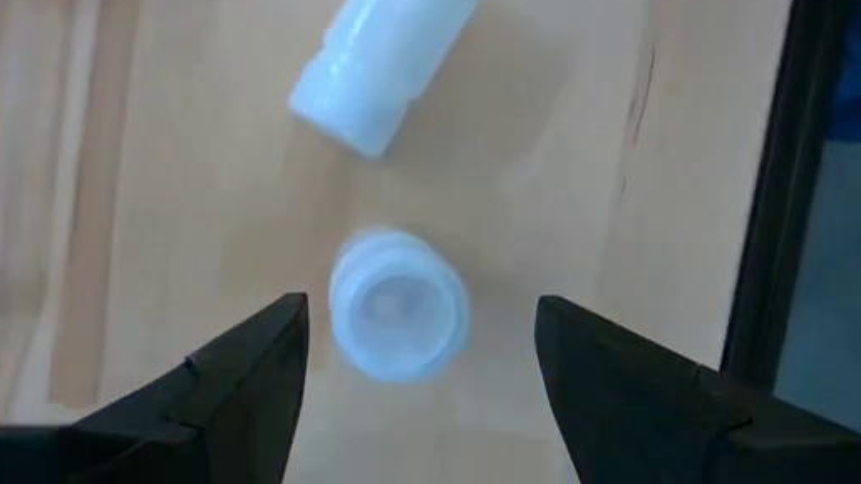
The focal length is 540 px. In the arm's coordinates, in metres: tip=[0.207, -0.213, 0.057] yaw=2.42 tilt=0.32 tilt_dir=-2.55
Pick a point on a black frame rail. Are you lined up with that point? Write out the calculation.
Black frame rail: pixel (799, 173)
Where the gripper would land: (398, 276)
Offset right in the image ≈ 0.136 m
Offset up in the image ≈ 0.033 m
Image right, in the arm's axes = (cos(yaw), sin(yaw)) = (cos(2.42), sin(2.42)) = (-0.751, 0.661)
Image up, in the arm's axes = (-sin(yaw), cos(yaw)) = (-0.661, -0.751)
Move = offset right × image right + offset up × image up = 0.136 × (-0.751, 0.661) + 0.033 × (-0.661, -0.751) = (-0.124, 0.065) m
Target = tip + move = (0.207, -0.213) + (-0.124, 0.065) = (0.083, -0.148) m
Length of the move = √((-0.124)² + 0.065²) = 0.140 m
Lined up (within 0.02 m)? 0.140 ≥ 0.02, so no
